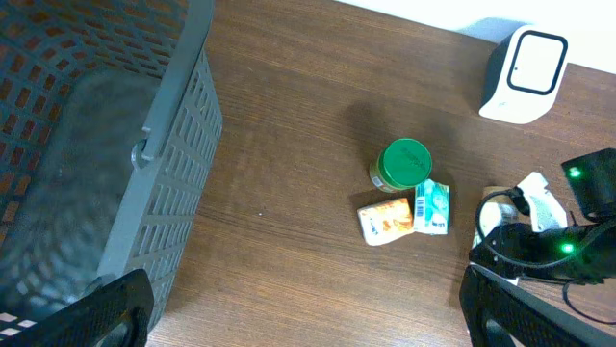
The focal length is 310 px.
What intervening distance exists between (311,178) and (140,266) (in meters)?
0.281

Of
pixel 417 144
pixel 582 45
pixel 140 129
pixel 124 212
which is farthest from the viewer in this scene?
pixel 582 45

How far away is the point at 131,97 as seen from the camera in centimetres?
47.2

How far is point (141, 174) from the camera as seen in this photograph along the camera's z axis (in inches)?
8.37

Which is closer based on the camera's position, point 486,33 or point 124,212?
point 124,212

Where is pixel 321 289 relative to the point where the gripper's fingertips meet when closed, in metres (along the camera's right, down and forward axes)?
(0.019, 0.138, 0.372)

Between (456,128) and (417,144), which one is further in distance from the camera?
(456,128)

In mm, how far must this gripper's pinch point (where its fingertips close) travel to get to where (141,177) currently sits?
167

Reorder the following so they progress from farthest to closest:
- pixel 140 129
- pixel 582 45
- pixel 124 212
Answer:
pixel 582 45, pixel 140 129, pixel 124 212

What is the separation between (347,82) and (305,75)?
0.236ft

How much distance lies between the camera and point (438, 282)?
47.6 centimetres

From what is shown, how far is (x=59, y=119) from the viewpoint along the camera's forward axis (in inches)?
17.98

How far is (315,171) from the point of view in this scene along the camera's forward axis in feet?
1.631

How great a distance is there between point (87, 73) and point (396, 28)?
50.5 cm

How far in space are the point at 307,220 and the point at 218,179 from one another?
0.502 feet

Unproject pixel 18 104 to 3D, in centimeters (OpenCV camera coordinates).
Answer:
(-37.0, -8.9, 39.3)

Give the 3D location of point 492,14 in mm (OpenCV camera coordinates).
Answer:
(291, -255, 494)

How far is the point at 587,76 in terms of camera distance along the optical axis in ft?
1.788

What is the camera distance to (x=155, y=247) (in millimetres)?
299

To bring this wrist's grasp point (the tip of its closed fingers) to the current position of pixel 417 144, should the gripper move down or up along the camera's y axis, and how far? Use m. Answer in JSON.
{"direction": "up", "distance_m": 0.075}

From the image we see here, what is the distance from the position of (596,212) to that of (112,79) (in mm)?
641

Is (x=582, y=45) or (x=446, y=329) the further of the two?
(x=582, y=45)

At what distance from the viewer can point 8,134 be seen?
0.386 metres

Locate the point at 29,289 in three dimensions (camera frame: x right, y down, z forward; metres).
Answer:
(-0.381, 0.156, 0.420)

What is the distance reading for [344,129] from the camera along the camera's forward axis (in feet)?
1.675

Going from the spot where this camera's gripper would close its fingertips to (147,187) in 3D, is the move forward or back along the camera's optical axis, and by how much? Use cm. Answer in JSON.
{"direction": "forward", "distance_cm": 11.7}

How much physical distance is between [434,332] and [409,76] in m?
0.408
